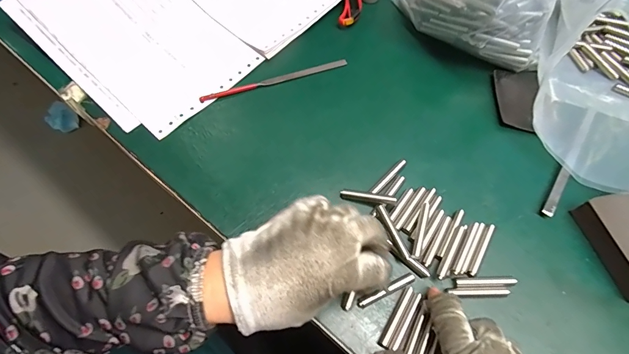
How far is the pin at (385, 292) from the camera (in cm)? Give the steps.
Endpoints: (357, 306), (414, 275)
Real size ≈ 5.0 cm
Size in pixels = sqrt((414 - 357)^2 + (306 - 275)^2) = 65 px
Focal length ≈ 370 px
Depth = focal length * real size / size in pixels = 370 * 5.0 / 65 = 28.5 cm
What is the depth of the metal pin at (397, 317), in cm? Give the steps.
Endpoints: (411, 286), (381, 346)
Real size ≈ 5.0 cm
Size in pixels = sqrt((411 - 381)^2 + (346 - 286)^2) = 67 px
Depth = focal length * real size / size in pixels = 370 * 5.0 / 67 = 27.6 cm
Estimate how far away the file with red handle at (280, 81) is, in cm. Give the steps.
Endpoints: (199, 100), (346, 61)
Real size ≈ 15.8 cm
Size in pixels = sqrt((346 - 199)^2 + (100 - 61)^2) = 152 px
Depth = focal length * real size / size in pixels = 370 * 15.8 / 152 = 38.5 cm
